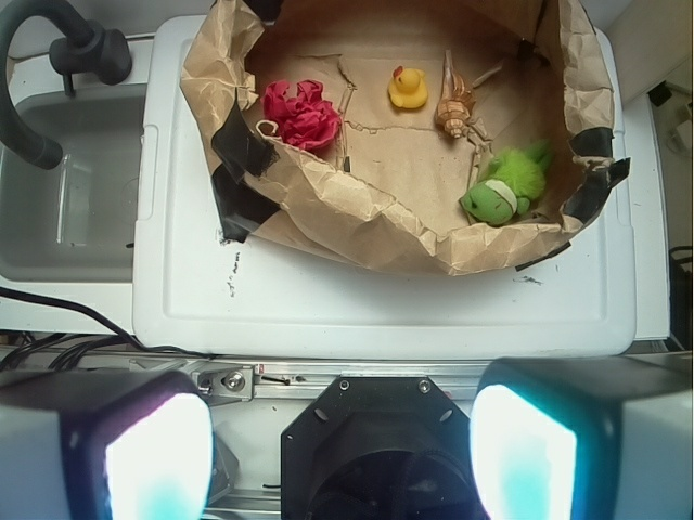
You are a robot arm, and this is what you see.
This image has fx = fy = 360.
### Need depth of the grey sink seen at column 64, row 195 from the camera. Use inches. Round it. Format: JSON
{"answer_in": 13}

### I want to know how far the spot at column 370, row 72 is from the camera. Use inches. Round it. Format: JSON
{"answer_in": 12}

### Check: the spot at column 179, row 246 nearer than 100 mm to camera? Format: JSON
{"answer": false}

